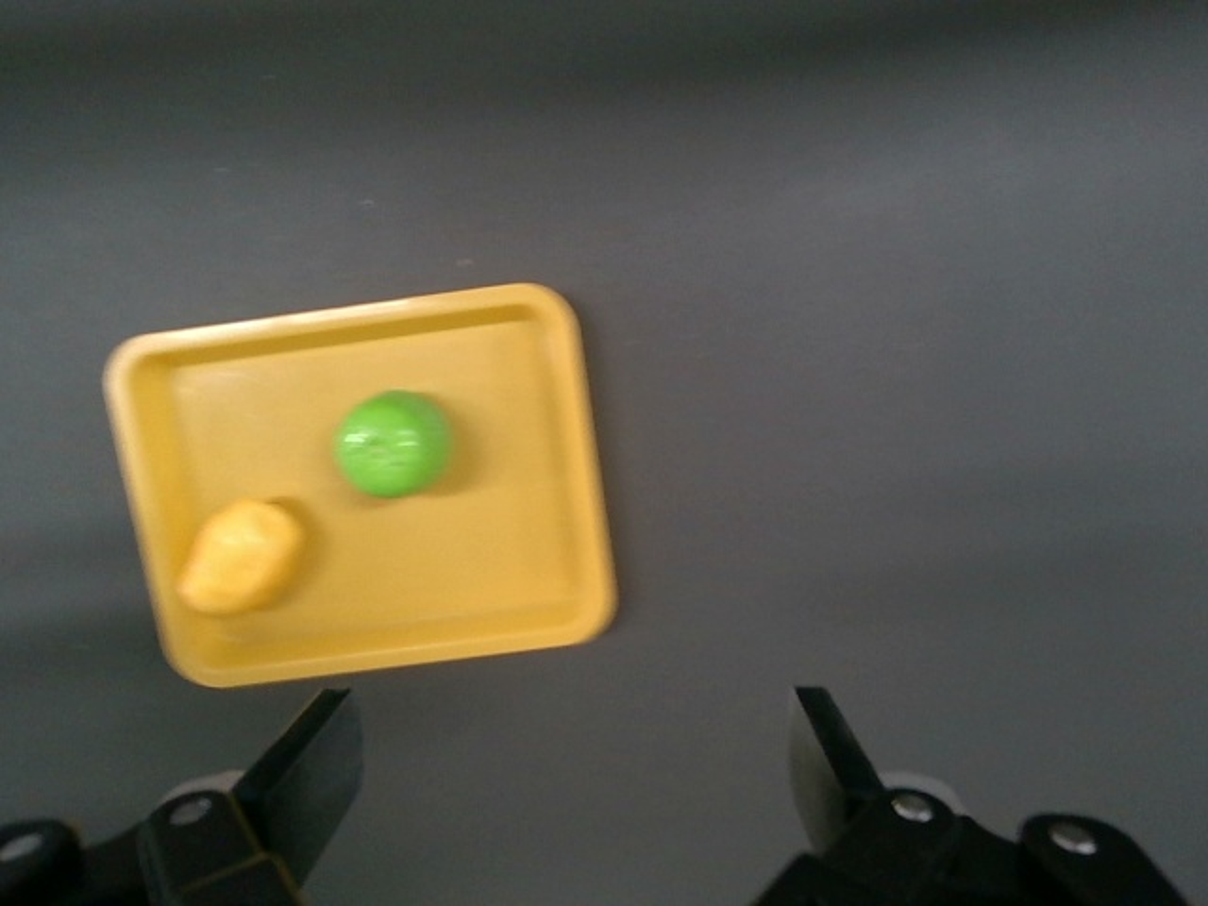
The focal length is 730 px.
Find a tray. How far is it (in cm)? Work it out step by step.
Pixel: (493, 561)
Endpoints: (134, 519), (594, 456)
Apparent size = √((594 - 134)² + (519 - 456)²) = 464 px
Physical size ≈ 33.2 cm
Depth = focal length × physical size / apparent size = 730 × 33.2 / 464 = 52.2 cm
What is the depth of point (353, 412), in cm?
49.0
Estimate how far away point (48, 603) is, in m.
0.554
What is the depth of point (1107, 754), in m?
0.589
